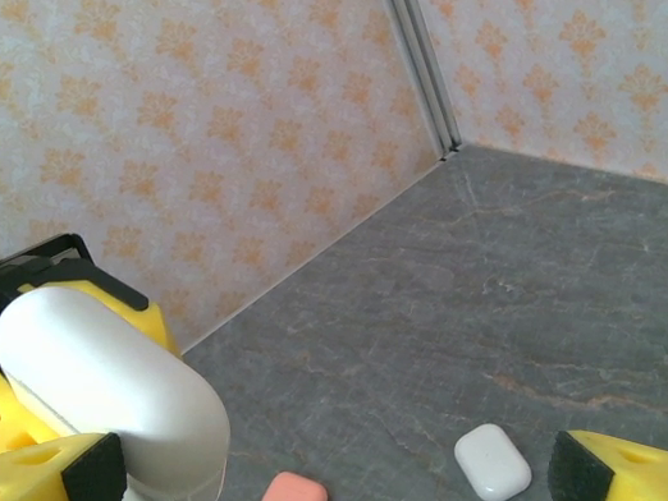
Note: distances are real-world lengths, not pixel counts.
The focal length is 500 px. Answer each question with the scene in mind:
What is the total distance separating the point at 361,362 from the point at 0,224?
19.14 inches

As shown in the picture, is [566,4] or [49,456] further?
[566,4]

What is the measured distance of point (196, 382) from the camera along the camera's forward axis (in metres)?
0.10

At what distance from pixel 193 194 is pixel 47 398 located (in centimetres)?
66.3

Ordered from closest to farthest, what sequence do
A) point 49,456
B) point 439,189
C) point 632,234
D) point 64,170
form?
point 49,456
point 632,234
point 64,170
point 439,189

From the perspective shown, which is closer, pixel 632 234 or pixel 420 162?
pixel 632 234

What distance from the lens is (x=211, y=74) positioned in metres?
0.70

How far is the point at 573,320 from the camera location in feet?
1.54

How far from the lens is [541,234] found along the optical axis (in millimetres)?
583

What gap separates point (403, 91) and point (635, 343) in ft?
1.86

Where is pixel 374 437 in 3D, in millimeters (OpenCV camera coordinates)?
(38, 175, 462)

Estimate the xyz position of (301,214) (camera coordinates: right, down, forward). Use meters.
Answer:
(-0.054, -0.060, 0.828)

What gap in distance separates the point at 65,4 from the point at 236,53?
21.1 centimetres

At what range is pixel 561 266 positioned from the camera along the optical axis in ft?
1.74

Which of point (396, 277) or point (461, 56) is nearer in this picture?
point (396, 277)

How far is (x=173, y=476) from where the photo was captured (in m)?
0.09

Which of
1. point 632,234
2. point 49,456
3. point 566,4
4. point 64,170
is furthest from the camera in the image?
point 64,170

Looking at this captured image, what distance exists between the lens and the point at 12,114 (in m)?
0.60

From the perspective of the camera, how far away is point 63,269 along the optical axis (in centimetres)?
16.2

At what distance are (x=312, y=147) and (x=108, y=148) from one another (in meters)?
0.30

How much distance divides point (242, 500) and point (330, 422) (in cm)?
11.1

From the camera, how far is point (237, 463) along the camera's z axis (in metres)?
0.51

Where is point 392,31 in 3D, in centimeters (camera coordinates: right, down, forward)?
(9.3, -34.9, 80.4)
